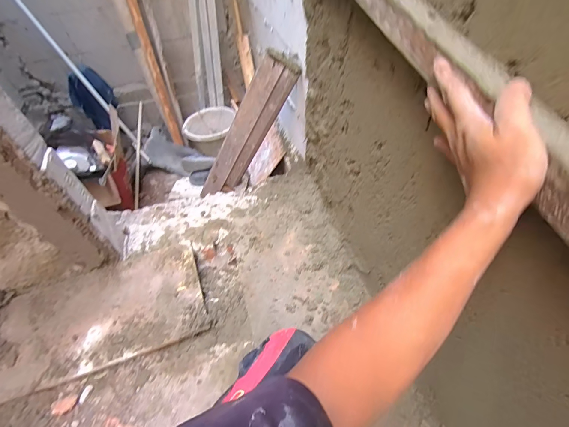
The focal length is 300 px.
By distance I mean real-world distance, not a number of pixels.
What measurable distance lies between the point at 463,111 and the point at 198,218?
953 millimetres

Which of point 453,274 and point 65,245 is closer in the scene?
point 453,274

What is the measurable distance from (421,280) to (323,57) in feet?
2.052

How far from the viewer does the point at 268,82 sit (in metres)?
0.987

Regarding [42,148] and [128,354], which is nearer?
[42,148]

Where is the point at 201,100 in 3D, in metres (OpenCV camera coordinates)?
(-0.454, -0.616, 1.656)

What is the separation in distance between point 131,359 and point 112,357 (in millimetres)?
57

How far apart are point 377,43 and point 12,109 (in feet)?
2.528

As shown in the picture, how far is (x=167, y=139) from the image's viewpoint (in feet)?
5.594

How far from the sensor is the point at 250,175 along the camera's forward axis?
1.551 m

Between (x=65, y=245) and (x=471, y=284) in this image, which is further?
(x=65, y=245)

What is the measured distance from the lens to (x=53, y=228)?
825 millimetres

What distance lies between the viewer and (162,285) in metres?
0.947

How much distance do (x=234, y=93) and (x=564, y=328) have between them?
1.811 metres

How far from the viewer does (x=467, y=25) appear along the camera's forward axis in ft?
1.087

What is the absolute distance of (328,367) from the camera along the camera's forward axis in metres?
0.284

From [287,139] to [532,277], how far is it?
1147 mm

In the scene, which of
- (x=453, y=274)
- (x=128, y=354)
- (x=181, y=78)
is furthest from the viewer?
(x=181, y=78)

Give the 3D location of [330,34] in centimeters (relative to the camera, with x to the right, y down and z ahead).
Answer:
(10.0, -39.2, 66.5)

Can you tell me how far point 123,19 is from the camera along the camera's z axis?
55.36 inches

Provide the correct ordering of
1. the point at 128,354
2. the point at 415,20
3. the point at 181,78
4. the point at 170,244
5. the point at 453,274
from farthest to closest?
the point at 181,78 → the point at 170,244 → the point at 128,354 → the point at 415,20 → the point at 453,274

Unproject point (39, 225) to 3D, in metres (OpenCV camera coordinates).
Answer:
(-0.655, 0.032, 0.810)

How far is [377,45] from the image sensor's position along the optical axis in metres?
0.502
